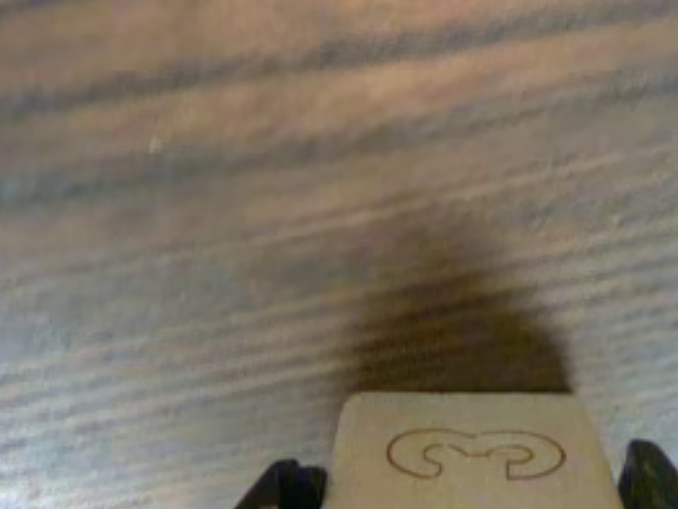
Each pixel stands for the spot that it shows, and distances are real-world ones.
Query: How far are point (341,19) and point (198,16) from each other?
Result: Between point (341,19) and point (198,16), the distance is 1.6 cm.
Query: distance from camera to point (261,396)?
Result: Point (261,396) lies at roughly 10.7 cm from the camera.
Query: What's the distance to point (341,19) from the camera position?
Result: Point (341,19) appears at a camera distance of 9.2 cm.
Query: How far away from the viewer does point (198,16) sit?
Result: Along the camera's viewing axis, point (198,16) is 9.4 cm out.
